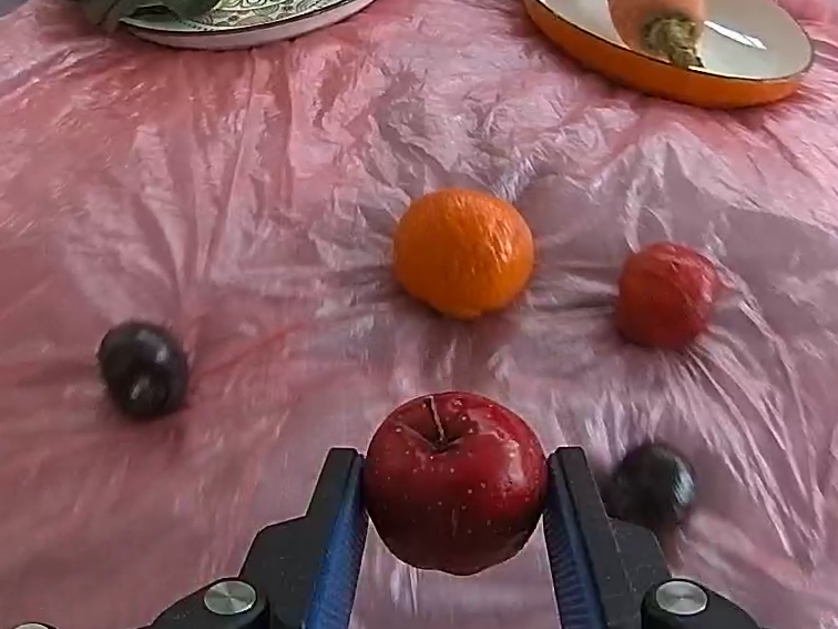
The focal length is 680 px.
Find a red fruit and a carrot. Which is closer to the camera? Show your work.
Red fruit: at (664, 293), depth ≈ 20.5 cm
Carrot: at (667, 32), depth ≈ 29.7 cm
Compare the depths: 20.5 < 29.7
Answer: red fruit
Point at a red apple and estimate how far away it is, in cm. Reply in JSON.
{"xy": [455, 495], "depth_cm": 10.4}
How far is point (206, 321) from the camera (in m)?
0.19
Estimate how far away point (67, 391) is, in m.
0.17
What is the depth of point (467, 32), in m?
0.32
